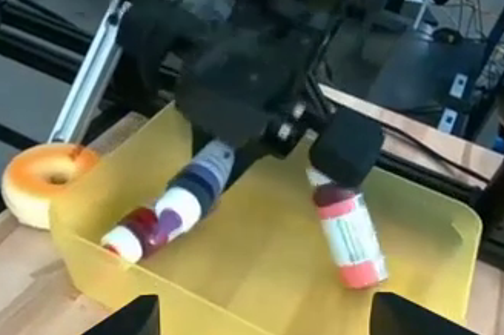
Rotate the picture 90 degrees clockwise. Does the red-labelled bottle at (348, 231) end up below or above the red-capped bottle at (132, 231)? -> below
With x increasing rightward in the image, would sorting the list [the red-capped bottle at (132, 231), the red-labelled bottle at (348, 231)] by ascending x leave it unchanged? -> yes
